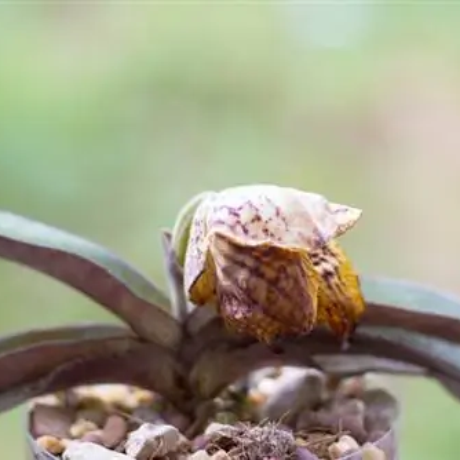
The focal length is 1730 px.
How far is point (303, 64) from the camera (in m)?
0.469
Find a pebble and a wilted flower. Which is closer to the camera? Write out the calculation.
Pebble: at (294, 394), depth: about 36.9 cm
Wilted flower: at (273, 262), depth: about 32.3 cm
Depths: 32.3 < 36.9
Answer: wilted flower
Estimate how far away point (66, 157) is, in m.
0.455
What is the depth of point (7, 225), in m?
0.350
